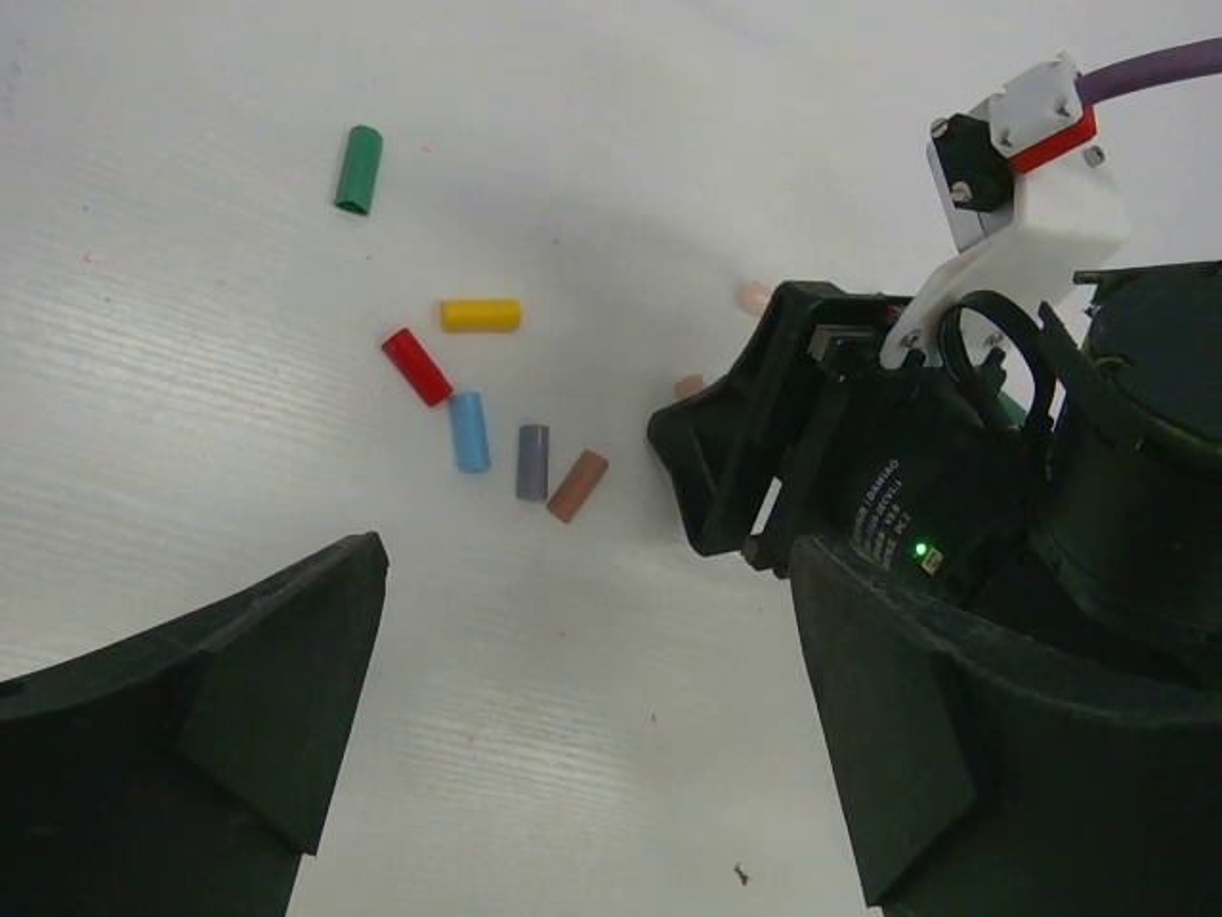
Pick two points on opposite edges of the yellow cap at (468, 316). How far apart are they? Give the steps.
True span ≈ 3.1 cm
Edges: (440, 316), (520, 316)
Span in the image = 520 - 440 = 80 px
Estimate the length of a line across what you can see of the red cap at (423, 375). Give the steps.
True span ≈ 3.0 cm
Edges: (393, 337), (443, 399)
Span in the image = √((443 - 393)² + (399 - 337)²) = 80 px
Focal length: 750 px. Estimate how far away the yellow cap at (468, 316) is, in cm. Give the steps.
Depth = focal length · true span / span in the image = 750 · 3.1 / 80 = 29.1 cm
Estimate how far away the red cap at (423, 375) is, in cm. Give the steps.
Depth = focal length · true span / span in the image = 750 · 3.0 / 80 = 28.1 cm
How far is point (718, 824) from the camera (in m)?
0.345
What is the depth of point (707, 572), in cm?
34.3
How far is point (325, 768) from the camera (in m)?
0.122
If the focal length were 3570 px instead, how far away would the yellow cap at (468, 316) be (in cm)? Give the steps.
Depth = focal length · true span / span in the image = 3570 · 3.1 / 80 = 138.3 cm
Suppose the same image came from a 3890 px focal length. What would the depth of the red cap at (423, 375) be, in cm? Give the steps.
Depth = focal length · true span / span in the image = 3890 · 3.0 / 80 = 145.9 cm
